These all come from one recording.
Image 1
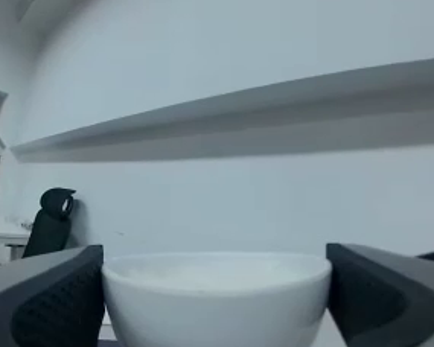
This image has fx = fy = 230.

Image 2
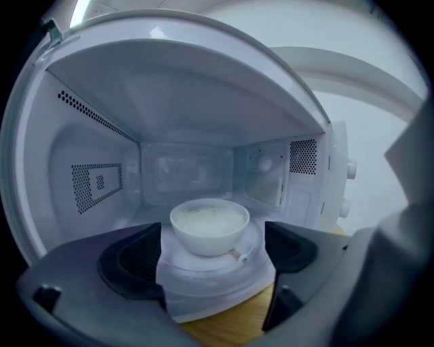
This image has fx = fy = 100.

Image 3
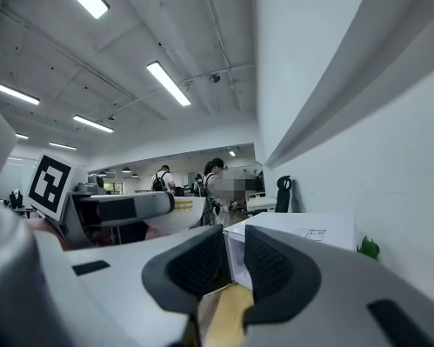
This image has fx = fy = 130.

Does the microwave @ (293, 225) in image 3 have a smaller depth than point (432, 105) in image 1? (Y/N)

Y.

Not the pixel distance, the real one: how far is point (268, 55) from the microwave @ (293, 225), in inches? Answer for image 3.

Around 55.5 in.

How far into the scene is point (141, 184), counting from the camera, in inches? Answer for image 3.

Around 213.0 in.

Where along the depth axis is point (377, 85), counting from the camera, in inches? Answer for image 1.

Around 20.2 in.

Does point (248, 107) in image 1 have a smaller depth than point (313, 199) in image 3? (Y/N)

Y.

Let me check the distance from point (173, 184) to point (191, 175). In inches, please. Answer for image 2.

Around 2.4 in.

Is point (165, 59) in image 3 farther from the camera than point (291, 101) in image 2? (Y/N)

Y.

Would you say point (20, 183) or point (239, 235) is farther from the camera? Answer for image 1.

Point (20, 183).

